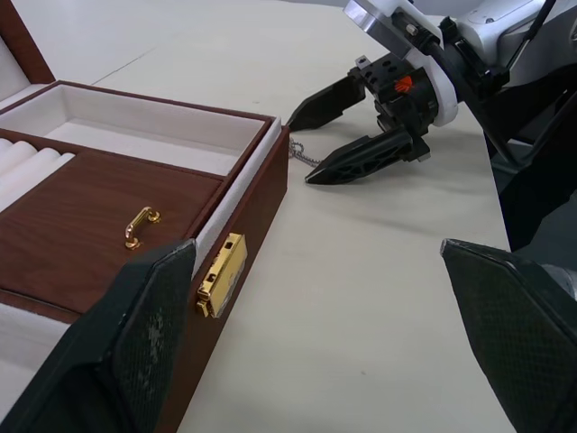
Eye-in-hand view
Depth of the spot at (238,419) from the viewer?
Approximately 0.146m.
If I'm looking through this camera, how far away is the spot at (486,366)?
Approximately 0.080m.
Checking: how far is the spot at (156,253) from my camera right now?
Approximately 0.083m.
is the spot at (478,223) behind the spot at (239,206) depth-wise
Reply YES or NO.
YES.
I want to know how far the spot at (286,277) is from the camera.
Approximately 0.201m.
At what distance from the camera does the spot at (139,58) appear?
Approximately 0.447m.
